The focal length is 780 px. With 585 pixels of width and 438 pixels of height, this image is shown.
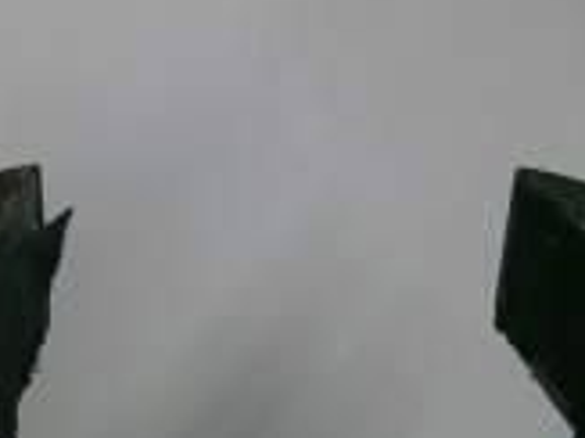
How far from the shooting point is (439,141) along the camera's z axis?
0.765 feet

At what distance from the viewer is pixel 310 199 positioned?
0.211 meters

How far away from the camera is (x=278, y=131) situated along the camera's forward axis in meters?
0.222

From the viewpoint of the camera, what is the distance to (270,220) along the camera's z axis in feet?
0.671

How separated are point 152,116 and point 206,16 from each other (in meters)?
0.046

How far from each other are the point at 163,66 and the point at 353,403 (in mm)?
109

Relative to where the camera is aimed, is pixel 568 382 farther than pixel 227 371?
No

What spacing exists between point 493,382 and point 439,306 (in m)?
0.022

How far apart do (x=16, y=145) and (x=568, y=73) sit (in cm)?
17.7

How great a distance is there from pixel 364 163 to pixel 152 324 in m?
0.078

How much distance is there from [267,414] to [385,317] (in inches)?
1.58

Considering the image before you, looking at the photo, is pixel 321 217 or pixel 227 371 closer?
pixel 227 371

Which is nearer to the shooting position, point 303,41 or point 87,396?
point 87,396

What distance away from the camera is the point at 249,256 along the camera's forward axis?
197 millimetres

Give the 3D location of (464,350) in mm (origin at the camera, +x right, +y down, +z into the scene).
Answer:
(41, 32, 197)

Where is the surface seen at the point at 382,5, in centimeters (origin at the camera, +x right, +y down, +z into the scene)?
(2.9, -7.2, 26.1)

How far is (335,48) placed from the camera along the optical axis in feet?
0.804

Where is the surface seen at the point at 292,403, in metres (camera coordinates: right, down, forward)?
(-0.001, 0.041, 0.179)

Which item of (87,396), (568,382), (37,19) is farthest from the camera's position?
(37,19)

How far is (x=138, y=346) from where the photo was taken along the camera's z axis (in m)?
0.177

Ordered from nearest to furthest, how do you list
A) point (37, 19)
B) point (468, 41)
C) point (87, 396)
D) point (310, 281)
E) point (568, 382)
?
point (568, 382) → point (87, 396) → point (310, 281) → point (37, 19) → point (468, 41)

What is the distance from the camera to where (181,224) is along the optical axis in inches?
7.78

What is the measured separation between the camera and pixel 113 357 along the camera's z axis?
175 millimetres
